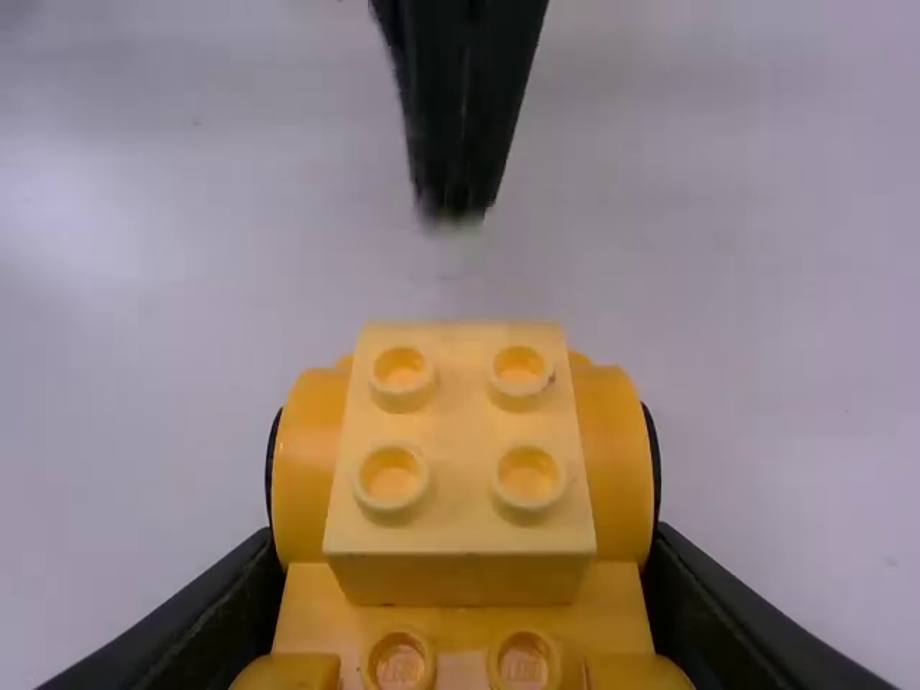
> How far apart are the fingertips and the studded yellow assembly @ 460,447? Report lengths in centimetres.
3.3
